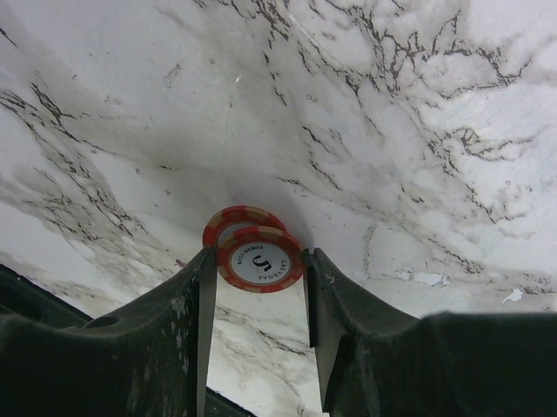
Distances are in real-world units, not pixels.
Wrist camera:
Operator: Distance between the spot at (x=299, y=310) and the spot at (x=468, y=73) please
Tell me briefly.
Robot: Estimated: 127 mm.
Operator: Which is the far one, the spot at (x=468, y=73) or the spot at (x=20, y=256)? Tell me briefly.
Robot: The spot at (x=20, y=256), by depth.
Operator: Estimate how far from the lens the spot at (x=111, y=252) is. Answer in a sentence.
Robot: The depth is 167 mm.
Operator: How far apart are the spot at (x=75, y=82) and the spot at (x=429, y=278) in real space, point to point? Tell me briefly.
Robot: Roughly 168 mm in a straight line.
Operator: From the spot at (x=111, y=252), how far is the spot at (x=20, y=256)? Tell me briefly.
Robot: Estimated: 52 mm.
